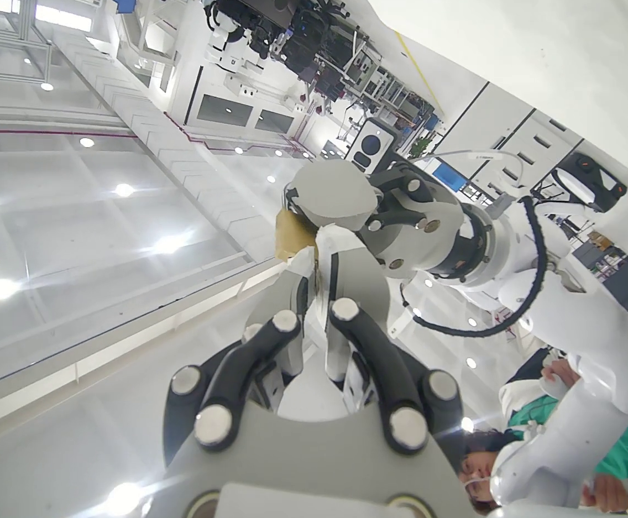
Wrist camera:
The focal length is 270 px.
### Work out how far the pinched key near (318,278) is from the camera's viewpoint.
0.132 m.

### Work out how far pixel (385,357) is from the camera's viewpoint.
0.081 m.

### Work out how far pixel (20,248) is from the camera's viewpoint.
2.357 m.

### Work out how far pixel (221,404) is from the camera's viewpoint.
0.065 m.

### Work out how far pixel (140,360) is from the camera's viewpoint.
2.527 m.

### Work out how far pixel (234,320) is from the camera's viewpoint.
3.417 m.

